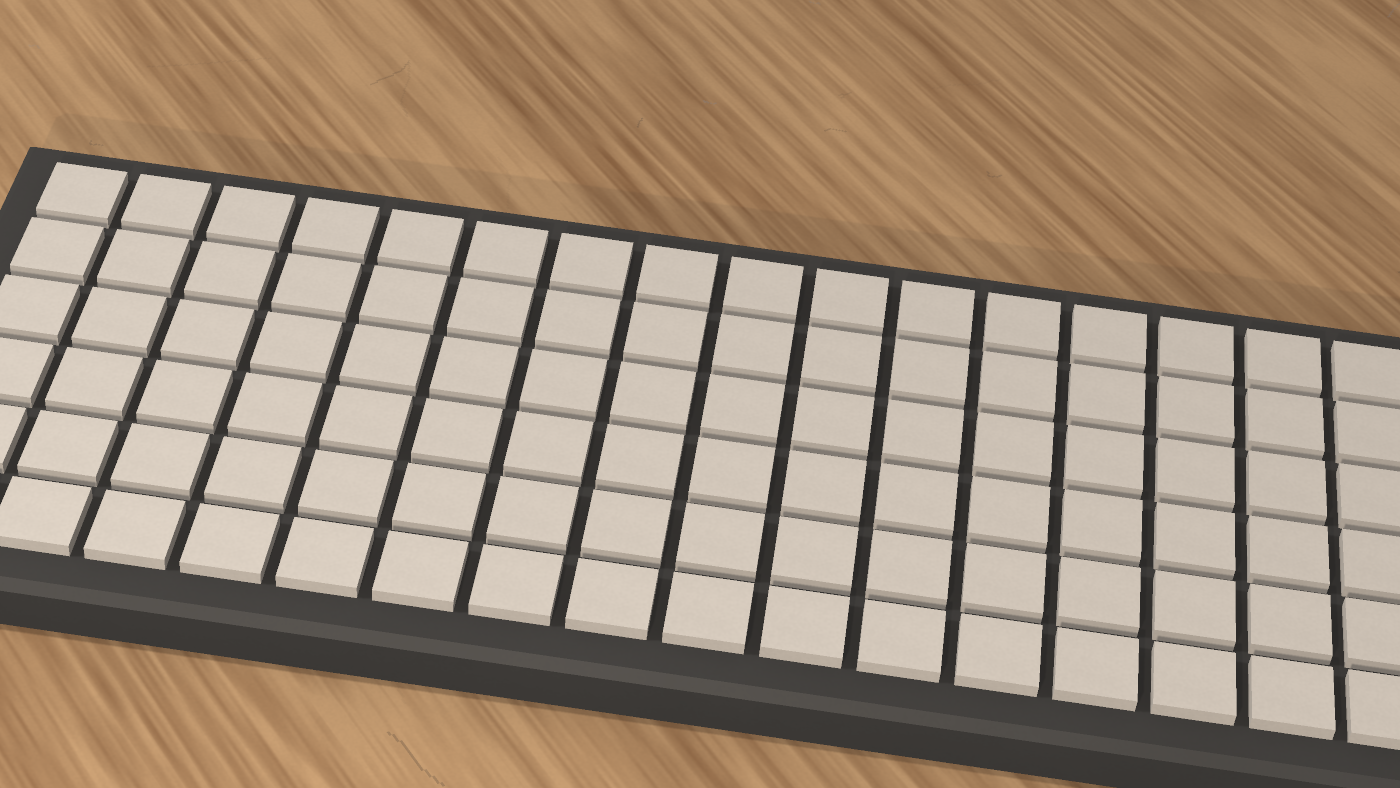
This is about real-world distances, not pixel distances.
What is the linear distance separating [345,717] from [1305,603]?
0.626 feet

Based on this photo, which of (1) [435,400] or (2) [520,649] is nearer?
(2) [520,649]

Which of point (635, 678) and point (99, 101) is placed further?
point (99, 101)

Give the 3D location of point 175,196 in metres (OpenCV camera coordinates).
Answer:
(-0.116, -0.044, 0.632)

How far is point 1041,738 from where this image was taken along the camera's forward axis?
0.55m

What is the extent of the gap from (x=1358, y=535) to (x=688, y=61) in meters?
0.22

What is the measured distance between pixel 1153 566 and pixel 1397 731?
6.0cm

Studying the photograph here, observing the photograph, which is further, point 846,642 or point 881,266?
point 881,266

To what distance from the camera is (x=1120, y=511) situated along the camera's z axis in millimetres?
584

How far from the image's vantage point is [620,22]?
71.7 centimetres

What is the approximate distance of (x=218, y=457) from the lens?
1.892ft

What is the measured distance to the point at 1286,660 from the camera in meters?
0.56

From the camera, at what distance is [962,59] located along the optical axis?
71.6cm

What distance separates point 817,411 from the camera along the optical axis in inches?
23.56

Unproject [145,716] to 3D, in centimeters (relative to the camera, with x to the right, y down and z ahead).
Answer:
(-10.7, 6.2, 55.0)

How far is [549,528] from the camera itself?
1.868 ft

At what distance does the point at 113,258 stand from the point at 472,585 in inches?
4.69

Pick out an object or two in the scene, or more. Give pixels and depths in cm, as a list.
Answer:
- keyboard (698, 481): 58.1 cm
